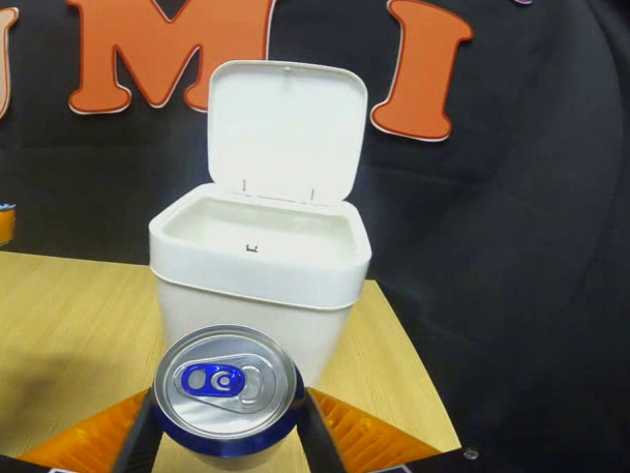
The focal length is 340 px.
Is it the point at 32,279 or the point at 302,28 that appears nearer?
the point at 302,28

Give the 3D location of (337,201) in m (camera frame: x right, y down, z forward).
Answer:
(0.031, -0.051, 0.429)

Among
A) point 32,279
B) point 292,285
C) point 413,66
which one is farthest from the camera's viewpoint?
point 32,279

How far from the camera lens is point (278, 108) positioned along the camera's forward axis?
1.221 feet

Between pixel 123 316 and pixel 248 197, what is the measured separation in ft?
1.128

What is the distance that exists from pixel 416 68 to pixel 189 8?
0.360 metres

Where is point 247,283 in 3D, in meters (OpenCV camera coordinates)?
(-0.054, 0.043, 0.265)

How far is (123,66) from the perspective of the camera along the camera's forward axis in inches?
15.54

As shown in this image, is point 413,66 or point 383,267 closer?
point 413,66

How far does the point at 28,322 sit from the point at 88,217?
0.279 meters

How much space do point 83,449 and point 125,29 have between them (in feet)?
1.846

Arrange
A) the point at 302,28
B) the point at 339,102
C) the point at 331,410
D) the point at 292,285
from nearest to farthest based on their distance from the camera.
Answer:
the point at 331,410
the point at 292,285
the point at 339,102
the point at 302,28

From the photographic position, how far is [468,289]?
0.716 m

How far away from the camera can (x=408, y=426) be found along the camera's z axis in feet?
1.269

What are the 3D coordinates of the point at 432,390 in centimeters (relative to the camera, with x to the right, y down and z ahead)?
(20.8, 26.8, 46.4)

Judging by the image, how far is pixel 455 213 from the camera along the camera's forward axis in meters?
0.655

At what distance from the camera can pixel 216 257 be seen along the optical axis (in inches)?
10.16

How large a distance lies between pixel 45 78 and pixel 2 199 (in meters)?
0.356

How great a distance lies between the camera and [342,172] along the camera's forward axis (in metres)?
0.408

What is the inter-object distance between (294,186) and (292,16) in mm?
301

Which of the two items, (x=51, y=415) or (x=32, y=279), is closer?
(x=51, y=415)

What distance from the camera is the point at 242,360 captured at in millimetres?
125

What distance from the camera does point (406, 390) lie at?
461 mm
